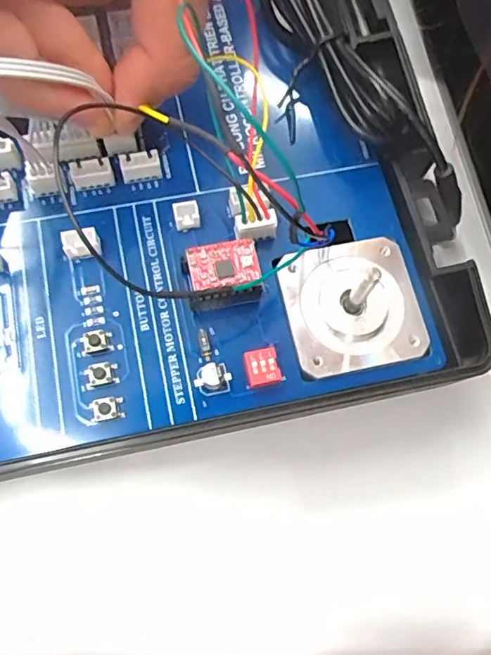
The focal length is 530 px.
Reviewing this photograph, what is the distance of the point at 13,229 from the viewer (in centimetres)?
17.0

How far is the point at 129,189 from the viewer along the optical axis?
177mm

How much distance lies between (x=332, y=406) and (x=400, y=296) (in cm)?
4.1

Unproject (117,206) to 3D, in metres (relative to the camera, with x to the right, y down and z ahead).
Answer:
(-0.043, -0.040, 0.175)

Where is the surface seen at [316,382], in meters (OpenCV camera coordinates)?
(0.022, 0.017, 0.160)

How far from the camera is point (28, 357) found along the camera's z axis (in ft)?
0.516

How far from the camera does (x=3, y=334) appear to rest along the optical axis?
159 millimetres

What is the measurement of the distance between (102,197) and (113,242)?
0.055 ft

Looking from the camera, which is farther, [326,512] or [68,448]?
[326,512]

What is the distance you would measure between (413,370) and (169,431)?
7.7cm

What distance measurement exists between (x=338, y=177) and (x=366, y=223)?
1.9 centimetres

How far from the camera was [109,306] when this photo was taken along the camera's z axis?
164mm

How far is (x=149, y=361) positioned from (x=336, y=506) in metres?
0.082

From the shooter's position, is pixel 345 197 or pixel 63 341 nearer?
pixel 63 341

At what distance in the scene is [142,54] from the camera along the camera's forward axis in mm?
150

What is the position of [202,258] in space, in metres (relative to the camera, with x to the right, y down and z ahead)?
(-0.013, -0.021, 0.156)

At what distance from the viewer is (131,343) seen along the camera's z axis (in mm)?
161

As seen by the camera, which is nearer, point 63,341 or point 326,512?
point 63,341

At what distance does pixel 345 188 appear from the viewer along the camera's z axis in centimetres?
18.3

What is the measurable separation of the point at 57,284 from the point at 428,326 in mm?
118

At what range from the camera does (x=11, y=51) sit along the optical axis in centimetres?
12.6
